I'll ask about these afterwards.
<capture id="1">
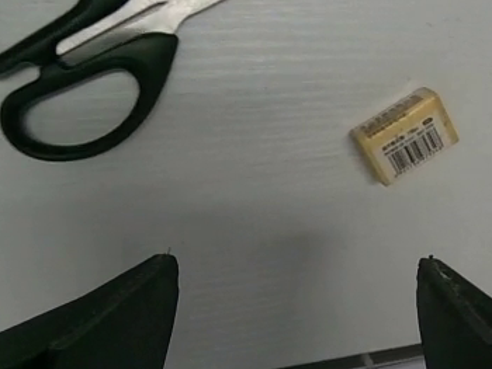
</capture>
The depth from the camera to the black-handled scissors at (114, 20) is 17.1 centimetres.
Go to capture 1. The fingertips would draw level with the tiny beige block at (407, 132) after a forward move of 6.3 centimetres.
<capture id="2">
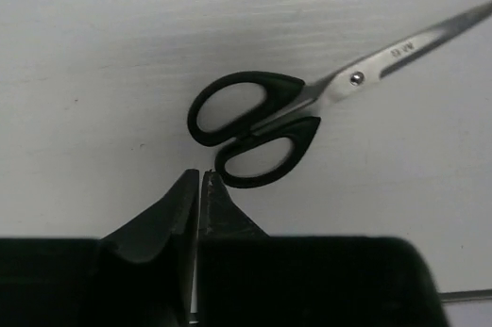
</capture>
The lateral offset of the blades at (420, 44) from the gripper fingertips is 10.5 centimetres to the right.
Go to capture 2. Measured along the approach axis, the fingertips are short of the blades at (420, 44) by 6.7 centimetres.
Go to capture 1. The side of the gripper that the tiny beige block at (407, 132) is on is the right.
